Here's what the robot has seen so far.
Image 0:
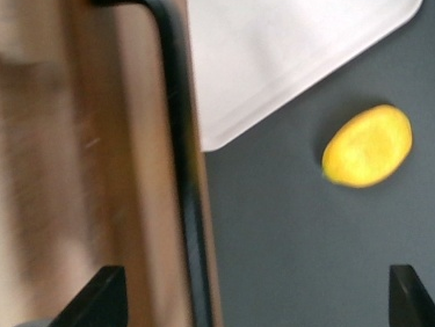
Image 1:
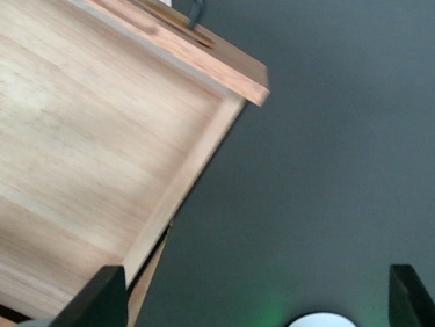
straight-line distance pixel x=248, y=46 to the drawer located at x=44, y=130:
32.4 cm
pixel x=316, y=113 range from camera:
64.3 cm
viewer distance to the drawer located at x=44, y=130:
38.3 cm
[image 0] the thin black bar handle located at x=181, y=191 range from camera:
17.7 cm
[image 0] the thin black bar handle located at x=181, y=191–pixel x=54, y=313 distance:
5.8 cm
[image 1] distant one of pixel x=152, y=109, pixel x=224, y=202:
pixel x=224, y=202
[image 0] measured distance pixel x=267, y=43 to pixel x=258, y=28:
1.6 cm
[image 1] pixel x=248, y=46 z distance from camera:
61.3 cm
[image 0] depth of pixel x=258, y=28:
40.3 cm
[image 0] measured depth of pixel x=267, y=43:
40.4 cm
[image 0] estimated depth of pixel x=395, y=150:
36.2 cm
